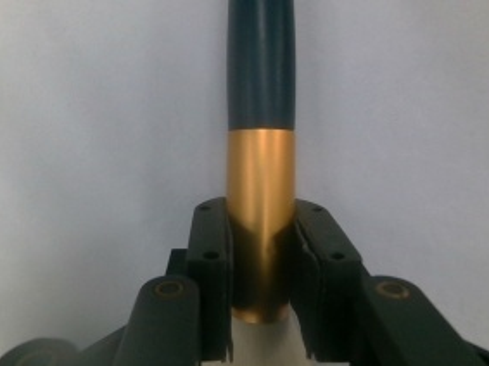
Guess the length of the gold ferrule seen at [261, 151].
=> 4.1 centimetres
